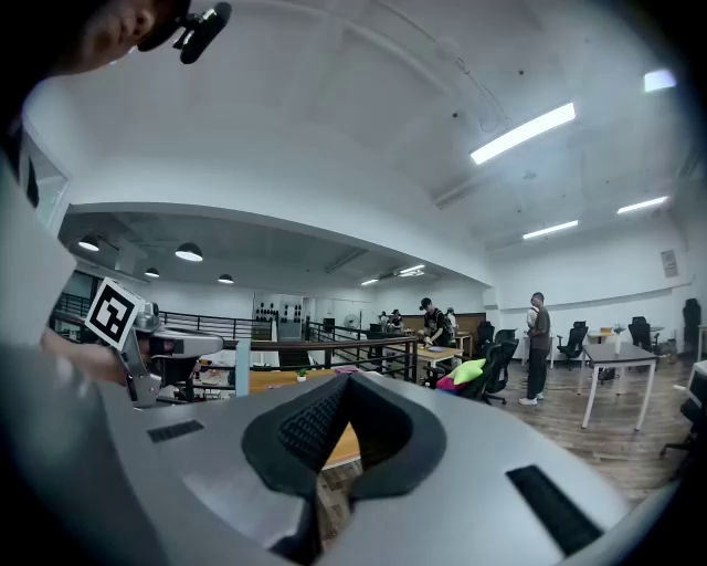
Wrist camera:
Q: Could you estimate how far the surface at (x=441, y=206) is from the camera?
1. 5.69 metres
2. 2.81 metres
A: 2. 2.81 metres
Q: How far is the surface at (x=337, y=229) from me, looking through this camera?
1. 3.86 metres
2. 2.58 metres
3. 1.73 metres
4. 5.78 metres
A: 3. 1.73 metres
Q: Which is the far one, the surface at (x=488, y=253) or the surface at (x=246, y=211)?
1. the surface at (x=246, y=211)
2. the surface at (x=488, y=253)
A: 2. the surface at (x=488, y=253)
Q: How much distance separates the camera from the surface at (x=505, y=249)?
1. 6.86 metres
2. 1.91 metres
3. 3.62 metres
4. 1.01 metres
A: 3. 3.62 metres
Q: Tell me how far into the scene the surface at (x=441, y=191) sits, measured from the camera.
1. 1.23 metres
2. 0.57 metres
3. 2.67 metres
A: 3. 2.67 metres
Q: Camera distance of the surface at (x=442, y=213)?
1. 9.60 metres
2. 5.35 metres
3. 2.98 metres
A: 3. 2.98 metres
